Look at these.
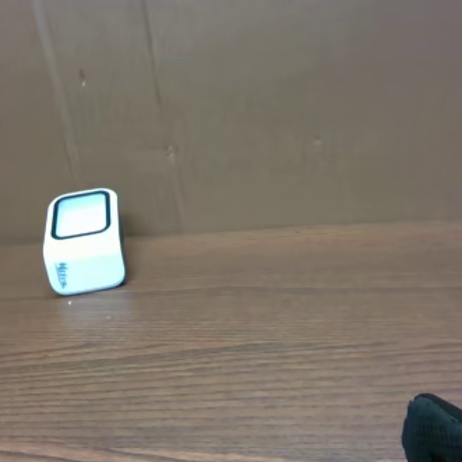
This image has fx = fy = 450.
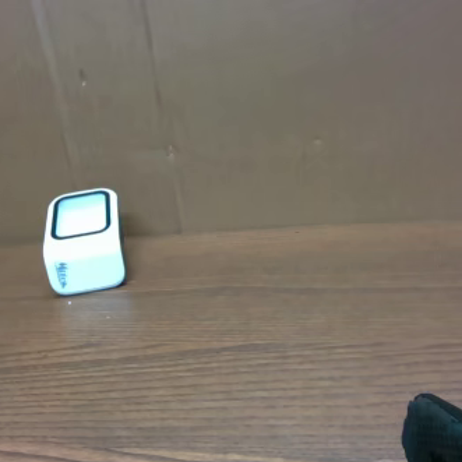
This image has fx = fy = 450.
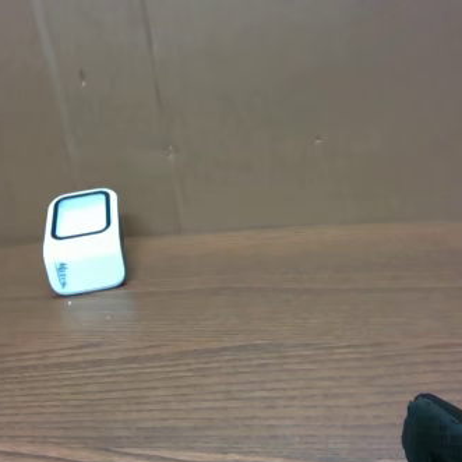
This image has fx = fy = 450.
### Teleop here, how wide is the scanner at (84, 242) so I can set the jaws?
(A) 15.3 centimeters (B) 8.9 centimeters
(B) 8.9 centimeters

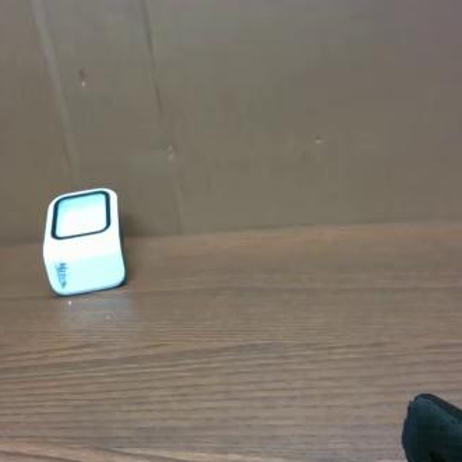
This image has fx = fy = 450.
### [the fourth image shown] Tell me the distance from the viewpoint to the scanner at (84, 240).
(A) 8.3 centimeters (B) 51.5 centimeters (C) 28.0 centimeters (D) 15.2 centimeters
(B) 51.5 centimeters

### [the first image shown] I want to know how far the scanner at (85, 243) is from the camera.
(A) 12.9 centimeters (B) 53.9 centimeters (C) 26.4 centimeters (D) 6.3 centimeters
(B) 53.9 centimeters

